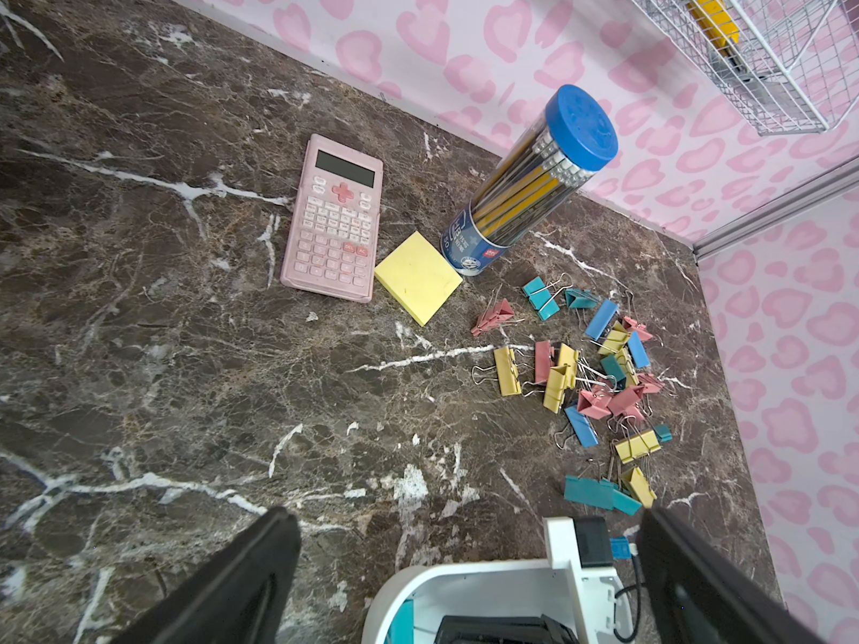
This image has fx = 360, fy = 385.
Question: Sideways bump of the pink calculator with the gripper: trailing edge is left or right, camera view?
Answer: Right.

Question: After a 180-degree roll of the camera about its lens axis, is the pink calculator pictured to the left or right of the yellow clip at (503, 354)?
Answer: Right.

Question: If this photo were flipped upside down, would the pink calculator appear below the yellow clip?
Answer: Yes.

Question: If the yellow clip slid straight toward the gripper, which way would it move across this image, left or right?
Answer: Left.

